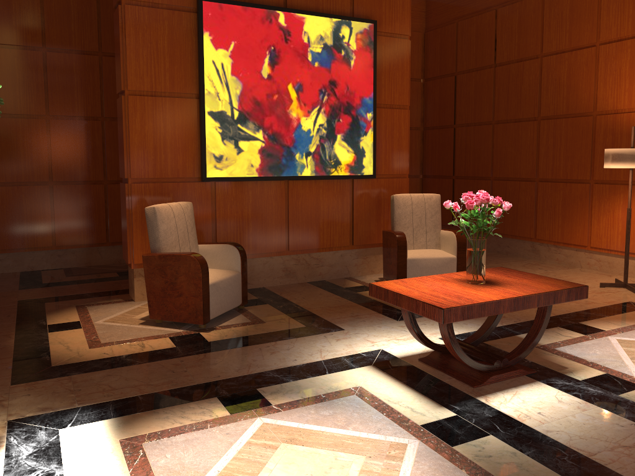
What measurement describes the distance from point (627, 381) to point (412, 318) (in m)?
1.31

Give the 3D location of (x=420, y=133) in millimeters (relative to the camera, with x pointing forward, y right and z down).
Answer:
(9246, 1727, -1388)

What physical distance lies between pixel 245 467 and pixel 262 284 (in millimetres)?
3463

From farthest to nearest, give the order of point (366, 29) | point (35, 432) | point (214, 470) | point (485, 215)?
1. point (366, 29)
2. point (485, 215)
3. point (35, 432)
4. point (214, 470)

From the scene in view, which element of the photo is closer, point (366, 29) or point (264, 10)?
point (264, 10)

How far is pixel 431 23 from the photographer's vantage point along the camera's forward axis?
9.01m

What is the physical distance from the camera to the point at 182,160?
5263 millimetres

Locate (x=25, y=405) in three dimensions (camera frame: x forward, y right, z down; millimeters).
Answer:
(2988, -1590, 1028)

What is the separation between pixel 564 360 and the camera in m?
3.63

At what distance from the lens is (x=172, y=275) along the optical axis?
4.36 meters

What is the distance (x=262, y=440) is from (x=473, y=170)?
6486 millimetres

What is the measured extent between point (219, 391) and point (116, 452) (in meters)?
0.76

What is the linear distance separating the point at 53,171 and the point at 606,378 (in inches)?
245

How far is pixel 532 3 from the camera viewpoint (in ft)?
23.5

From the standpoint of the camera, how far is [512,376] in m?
3.32

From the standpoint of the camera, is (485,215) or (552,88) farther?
(552,88)

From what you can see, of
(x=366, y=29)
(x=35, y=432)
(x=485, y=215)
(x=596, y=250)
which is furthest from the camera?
(x=596, y=250)

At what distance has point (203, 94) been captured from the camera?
523cm

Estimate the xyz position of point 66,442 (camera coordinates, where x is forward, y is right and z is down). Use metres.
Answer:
(2.58, -1.18, 1.07)

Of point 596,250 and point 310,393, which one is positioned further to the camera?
point 596,250

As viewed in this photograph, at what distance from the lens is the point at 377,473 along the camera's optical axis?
2.32 metres

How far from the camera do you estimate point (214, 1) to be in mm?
5204

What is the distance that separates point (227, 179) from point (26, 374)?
2577 mm
